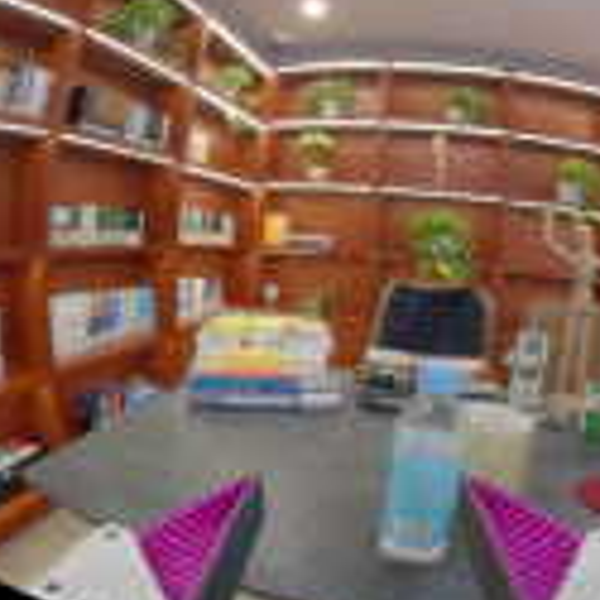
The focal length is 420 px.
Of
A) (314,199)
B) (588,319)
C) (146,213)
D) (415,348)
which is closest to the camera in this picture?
(588,319)

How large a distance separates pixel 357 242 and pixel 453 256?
0.698m

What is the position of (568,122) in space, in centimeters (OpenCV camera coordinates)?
(175.8, -123.6, 221.0)

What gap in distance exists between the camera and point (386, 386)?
0.661 m

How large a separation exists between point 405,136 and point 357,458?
2553 mm

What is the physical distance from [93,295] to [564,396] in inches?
69.25

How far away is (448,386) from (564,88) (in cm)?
288.0

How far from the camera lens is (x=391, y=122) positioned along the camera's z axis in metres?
2.459

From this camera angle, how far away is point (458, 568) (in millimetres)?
272

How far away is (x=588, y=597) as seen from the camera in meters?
0.052

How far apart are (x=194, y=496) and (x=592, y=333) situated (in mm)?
1278

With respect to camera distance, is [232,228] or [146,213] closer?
[146,213]

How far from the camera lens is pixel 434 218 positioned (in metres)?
2.371

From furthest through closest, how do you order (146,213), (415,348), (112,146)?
1. (146,213)
2. (112,146)
3. (415,348)

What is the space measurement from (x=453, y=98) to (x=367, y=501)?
2578 millimetres

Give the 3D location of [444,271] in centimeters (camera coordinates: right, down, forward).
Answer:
(83.6, -17.4, 235.3)

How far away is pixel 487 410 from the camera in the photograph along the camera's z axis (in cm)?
41.3

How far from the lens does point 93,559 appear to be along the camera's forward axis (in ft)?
0.249

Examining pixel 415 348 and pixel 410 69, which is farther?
pixel 410 69

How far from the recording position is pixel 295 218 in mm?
2939

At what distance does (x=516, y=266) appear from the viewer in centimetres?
245.7

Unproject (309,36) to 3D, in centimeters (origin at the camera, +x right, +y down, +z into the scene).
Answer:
(0.4, -180.3, 245.6)

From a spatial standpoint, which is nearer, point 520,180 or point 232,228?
point 520,180
